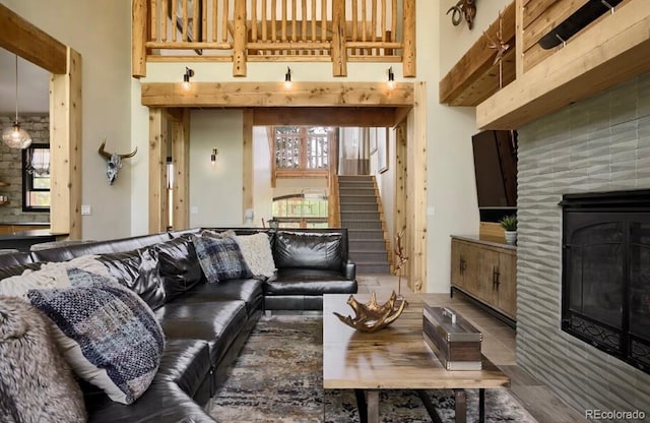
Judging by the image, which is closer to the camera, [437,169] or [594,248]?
[594,248]

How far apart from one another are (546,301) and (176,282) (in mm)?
2477

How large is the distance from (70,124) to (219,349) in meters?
3.32

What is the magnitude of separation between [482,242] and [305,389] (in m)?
2.55

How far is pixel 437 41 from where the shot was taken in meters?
5.04

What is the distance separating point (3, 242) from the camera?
3.25 metres

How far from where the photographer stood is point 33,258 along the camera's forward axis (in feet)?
5.93

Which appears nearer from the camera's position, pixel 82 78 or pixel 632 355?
pixel 632 355

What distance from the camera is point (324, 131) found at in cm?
1186

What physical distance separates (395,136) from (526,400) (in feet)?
16.6

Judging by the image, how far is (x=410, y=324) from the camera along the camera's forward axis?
216cm

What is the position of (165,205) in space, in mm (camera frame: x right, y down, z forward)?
(-2290, -80, 5562)

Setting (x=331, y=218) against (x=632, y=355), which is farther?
(x=331, y=218)

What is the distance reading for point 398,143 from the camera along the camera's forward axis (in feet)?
21.4

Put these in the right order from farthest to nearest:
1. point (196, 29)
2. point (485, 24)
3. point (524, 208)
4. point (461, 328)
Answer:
point (196, 29), point (485, 24), point (524, 208), point (461, 328)

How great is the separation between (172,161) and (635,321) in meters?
6.30

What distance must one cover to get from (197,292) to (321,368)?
1118 millimetres

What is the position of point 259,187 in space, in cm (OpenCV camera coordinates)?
(-141, -51, 837)

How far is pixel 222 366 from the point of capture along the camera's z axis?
2.14 m

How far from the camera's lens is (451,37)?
15.3 feet

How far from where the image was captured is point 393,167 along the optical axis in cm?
700

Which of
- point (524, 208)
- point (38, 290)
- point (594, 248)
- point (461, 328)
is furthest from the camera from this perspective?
point (524, 208)

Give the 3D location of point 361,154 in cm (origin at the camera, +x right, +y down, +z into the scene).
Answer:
(106, -169, 1147)
